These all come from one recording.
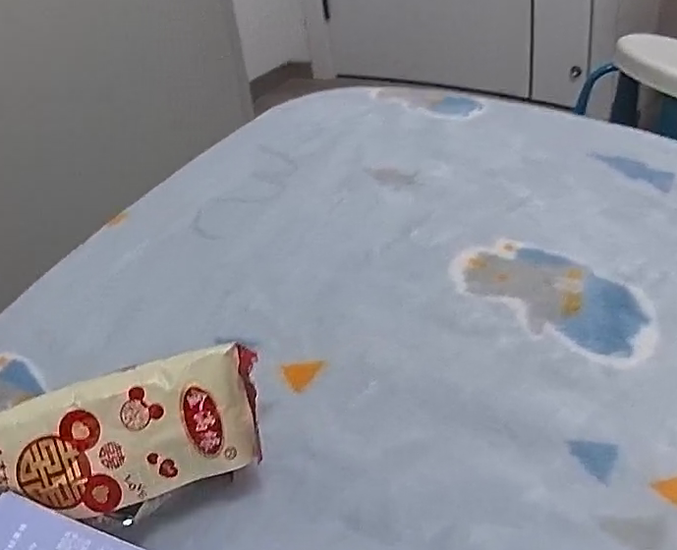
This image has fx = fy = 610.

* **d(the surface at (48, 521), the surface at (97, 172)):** 63 centimeters
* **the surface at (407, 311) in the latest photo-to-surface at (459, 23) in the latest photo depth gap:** 136 centimeters
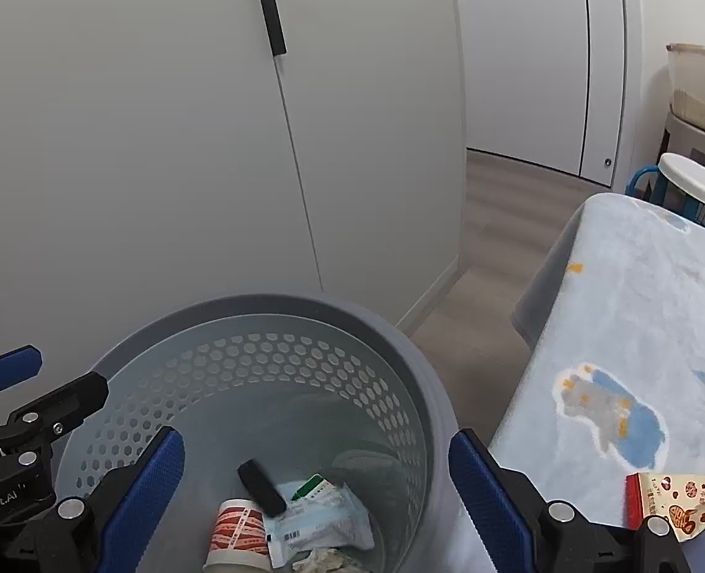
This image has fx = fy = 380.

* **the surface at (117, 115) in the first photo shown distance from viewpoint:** 70 centimeters
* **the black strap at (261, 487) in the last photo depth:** 37 centimeters
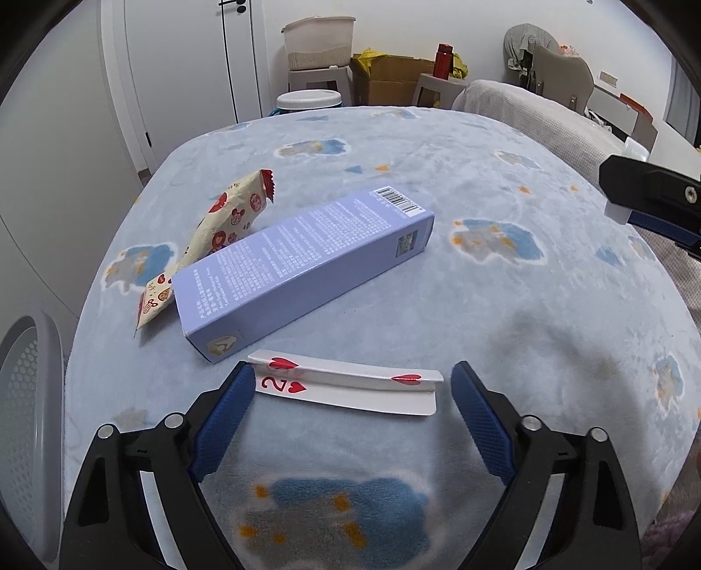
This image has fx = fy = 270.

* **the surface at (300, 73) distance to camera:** 93 centimeters
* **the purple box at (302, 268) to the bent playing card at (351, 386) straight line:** 6 centimeters
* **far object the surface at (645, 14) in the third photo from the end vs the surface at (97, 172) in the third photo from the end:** the surface at (645, 14) in the third photo from the end
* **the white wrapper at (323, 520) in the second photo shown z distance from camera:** 32 centimeters
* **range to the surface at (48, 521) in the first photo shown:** 13 centimeters
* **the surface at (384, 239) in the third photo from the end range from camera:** 28 centimeters
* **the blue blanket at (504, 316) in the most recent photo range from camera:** 14 centimeters
